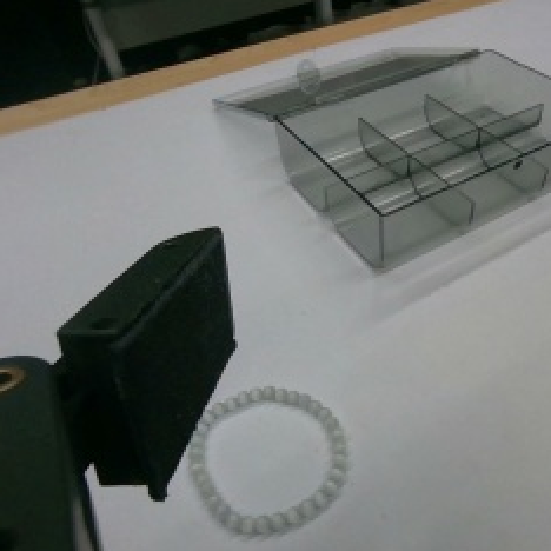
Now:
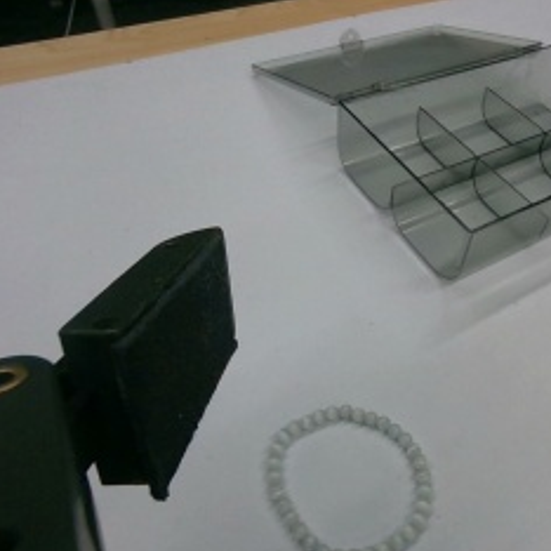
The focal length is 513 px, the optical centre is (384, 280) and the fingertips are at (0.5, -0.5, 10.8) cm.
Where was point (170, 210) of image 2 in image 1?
[127, 230]
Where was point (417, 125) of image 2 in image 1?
[361, 136]
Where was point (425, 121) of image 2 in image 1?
[366, 130]
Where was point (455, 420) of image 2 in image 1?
[377, 395]
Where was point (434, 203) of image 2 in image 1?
[358, 198]
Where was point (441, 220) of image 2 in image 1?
[367, 213]
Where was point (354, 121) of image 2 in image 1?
[289, 134]
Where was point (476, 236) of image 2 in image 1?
[389, 220]
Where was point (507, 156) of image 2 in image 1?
[443, 153]
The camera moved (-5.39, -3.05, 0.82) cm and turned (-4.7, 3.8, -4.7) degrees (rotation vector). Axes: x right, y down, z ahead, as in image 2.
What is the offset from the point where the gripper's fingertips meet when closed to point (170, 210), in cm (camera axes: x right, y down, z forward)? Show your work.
Match in image 1: (127, 230)
Lens distortion: small
Without the rotation = (127, 230) rotated by (4.7, -3.8, 4.7) degrees = (86, 161)
Disparity in x = 86 - 170 = -84 px
Pixels from centre = 86 - 384 = -298 px
Depth = (focal length · move right - pixels from centre · move ahead) / disparity = (513 · (-5.39) - (-298) · 0.82) / (-84) = (-2765.07 - (-244.36)) / (-84) = -2520.71 / (-84) = 30.0 cm
Right of the camera = (x - centre x) · depth / focal length = (170 - 384) · 30.0 / 513 = -12.5 cm
Down from the camera = (y - centre y) · depth / focal length = (210 - 280) · 30.0 / 513 = -4.1 cm
From the fingertips = (right, down, depth) - fingertips = (-12.5, -4.1, 30.0) - (0.5, -0.5, 10.8) = (-13.0, -3.6, 19.2) cm
Would closing now pinch that exact spot? no
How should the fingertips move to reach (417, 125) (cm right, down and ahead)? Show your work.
Match in image 1: (361, 136)
Lens distortion: small
Without the rotation = (361, 136) rotated by (4.7, -3.8, 4.7) degrees = (340, 86)
Disparity in x = 340 - 417 = -77 px
Pixels from centre = 340 - 384 = -44 px
Depth = (focal length · move right - pixels from centre · move ahead) / disparity = (513 · (-5.39) - (-44) · 0.82) / (-77) = (-2765.07 - (-36.08)) / (-77) = -2728.99 / (-77) = 35.4 cm
Right of the camera = (x - centre x) · depth / focal length = (417 - 384) · 35.4 / 513 = 2.3 cm
Down from the camera = (y - centre y) · depth / focal length = (125 - 280) · 35.4 / 513 = -10.7 cm
From the fingertips = (right, down, depth) - fingertips = (2.3, -10.7, 35.4) - (0.5, -0.5, 10.8) = (1.8, -10.2, 24.6) cm
Would closing now pinch that exact spot? no
